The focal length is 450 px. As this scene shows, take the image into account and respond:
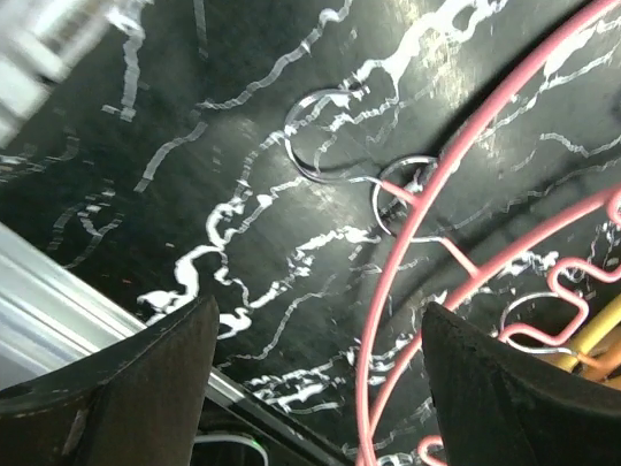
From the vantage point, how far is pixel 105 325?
0.963ft

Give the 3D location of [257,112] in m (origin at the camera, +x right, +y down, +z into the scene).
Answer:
(-0.026, -0.060, 0.226)

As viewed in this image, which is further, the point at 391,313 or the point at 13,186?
the point at 391,313

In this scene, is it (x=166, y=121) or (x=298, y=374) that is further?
(x=298, y=374)

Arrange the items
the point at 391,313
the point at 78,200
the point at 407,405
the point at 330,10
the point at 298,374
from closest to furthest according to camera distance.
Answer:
the point at 330,10, the point at 78,200, the point at 391,313, the point at 298,374, the point at 407,405

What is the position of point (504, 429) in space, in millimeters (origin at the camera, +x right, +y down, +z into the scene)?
(33, 34, 75)

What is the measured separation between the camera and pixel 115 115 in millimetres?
224

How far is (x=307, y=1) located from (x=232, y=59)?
0.042m

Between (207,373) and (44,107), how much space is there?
165mm

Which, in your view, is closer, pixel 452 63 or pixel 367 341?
pixel 452 63

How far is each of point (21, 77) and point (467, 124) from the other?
0.217 m

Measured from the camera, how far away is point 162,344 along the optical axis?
9.9 centimetres

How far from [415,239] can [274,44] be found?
0.130 meters

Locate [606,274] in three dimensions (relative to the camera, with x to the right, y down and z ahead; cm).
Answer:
(16.1, 2.2, 23.8)

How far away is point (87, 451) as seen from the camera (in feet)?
0.225

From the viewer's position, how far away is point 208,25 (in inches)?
8.06

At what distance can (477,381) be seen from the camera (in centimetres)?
8.8

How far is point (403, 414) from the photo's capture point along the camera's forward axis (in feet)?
1.174

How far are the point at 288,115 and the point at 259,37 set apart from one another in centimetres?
3.8

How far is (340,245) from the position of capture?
269 millimetres

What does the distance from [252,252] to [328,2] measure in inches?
5.46

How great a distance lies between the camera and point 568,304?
0.304m

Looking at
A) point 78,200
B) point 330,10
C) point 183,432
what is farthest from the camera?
point 78,200
